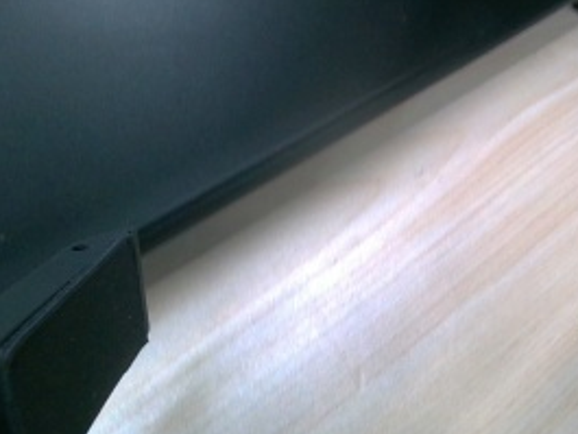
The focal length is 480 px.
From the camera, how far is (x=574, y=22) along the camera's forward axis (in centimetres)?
20.6

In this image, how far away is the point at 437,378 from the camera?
0.124m

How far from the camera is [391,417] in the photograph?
0.391ft

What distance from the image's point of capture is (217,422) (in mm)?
115

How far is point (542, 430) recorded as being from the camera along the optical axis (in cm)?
11.5

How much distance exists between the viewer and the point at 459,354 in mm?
128

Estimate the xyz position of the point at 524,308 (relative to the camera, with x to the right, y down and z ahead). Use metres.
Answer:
(0.069, 0.027, 0.134)

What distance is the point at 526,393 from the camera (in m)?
0.121

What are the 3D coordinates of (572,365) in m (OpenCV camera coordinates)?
(0.077, 0.041, 0.124)

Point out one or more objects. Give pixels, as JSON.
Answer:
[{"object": "shelf", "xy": [73, 83]}]

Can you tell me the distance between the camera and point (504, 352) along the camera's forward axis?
5.00 inches
